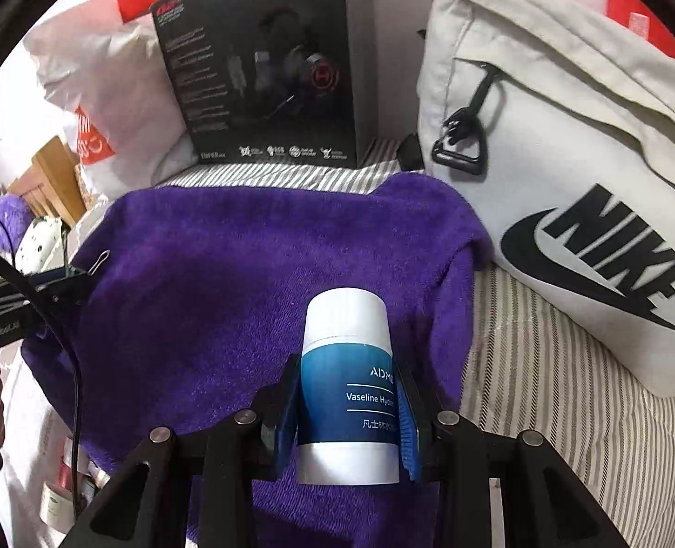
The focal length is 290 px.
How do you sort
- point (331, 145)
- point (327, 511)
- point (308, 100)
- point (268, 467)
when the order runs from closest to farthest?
1. point (268, 467)
2. point (327, 511)
3. point (308, 100)
4. point (331, 145)

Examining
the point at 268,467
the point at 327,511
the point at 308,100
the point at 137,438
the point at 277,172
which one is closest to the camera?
the point at 268,467

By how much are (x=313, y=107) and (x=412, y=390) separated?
24.3 centimetres

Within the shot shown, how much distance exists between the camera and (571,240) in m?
0.11

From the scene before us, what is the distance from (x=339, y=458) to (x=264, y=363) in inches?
3.46

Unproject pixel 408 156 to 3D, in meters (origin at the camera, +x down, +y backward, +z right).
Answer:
(-0.119, -0.266, 0.070)

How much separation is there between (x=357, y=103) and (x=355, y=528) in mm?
298

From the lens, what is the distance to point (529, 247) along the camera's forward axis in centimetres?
13.8

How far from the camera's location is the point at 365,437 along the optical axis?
0.08 meters

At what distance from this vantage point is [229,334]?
0.16 m

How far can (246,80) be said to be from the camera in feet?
0.72

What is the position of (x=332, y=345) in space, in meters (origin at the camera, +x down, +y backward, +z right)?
(0.025, -0.097, -0.002)

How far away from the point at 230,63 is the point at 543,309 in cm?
33.3

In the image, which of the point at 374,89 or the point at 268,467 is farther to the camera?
the point at 374,89

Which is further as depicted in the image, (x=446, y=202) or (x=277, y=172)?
(x=277, y=172)

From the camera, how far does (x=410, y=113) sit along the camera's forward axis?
0.28 meters

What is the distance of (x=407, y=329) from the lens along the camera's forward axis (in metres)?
0.15

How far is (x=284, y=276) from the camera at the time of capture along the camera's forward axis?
18.7cm

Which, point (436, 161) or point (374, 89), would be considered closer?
point (436, 161)

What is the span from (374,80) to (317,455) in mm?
318

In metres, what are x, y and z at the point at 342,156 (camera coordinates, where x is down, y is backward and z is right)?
(-0.116, -0.267, 0.004)

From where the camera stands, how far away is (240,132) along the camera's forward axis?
0.895 feet

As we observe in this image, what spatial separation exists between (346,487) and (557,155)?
190 millimetres
